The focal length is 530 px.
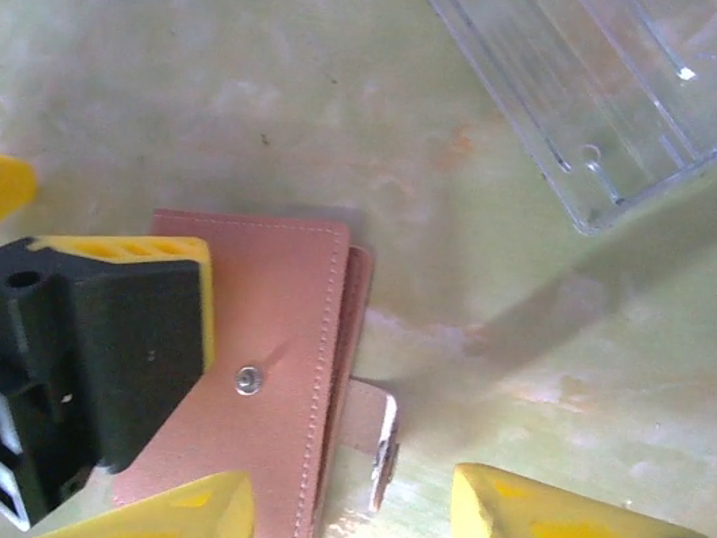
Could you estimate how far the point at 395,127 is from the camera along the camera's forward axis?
0.166 m

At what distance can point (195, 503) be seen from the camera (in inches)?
3.03

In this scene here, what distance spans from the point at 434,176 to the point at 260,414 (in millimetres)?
94

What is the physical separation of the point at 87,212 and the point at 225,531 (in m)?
0.168

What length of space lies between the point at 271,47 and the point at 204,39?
0.028 metres

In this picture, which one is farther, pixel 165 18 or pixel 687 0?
pixel 165 18

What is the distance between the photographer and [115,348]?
0.116m

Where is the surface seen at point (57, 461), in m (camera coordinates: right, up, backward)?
(-0.070, -0.045, -0.117)

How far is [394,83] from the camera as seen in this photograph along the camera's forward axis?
167 mm

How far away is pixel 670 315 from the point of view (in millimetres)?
140

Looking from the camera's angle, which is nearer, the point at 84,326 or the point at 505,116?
the point at 84,326

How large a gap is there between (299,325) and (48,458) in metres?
0.077

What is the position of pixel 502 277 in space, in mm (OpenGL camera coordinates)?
(42, -3, -154)

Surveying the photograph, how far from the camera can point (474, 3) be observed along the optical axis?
160 mm

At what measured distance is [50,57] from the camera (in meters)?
0.214

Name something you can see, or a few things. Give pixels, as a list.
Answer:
- clear tray (595, 83)

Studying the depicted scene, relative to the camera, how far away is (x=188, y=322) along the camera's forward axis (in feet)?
0.452

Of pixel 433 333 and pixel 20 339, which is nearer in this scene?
pixel 20 339
